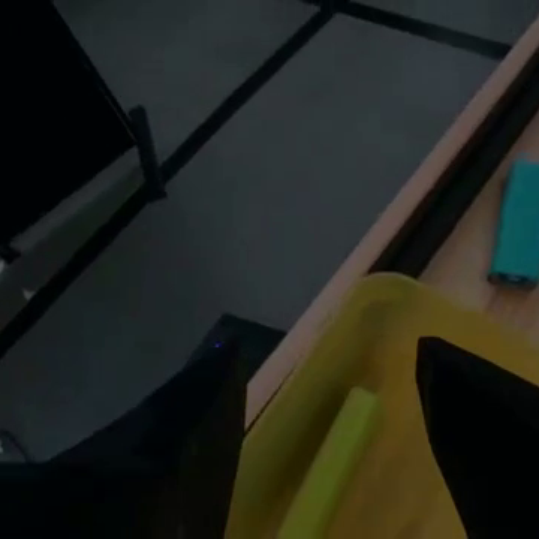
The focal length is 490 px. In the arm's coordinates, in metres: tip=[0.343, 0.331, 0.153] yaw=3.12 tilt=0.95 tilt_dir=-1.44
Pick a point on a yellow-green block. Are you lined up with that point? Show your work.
Yellow-green block: at (333, 455)
Spot straight below the gripper: (372, 476)
Offset right in the image ≈ -0.015 m
Offset up in the image ≈ 0.006 m
Image right, in the arm's axes = (cos(yaw), sin(yaw)) = (cos(3.12), sin(3.12)) = (-1.000, 0.022)
Image up, in the arm's axes = (-sin(yaw), cos(yaw)) = (-0.022, -1.000)
Move = offset right · image right + offset up · image up = -0.015 · (-1.000, 0.022) + 0.006 · (-0.022, -1.000) = (0.015, -0.006) m
New position = tip + move = (0.343, 0.331) + (0.015, -0.006) = (0.358, 0.325) m
Distance to move = √(0.015² + (-0.006)²) = 0.016 m
Lined up (within 0.02 m)? 0.016 < 0.02, so yes
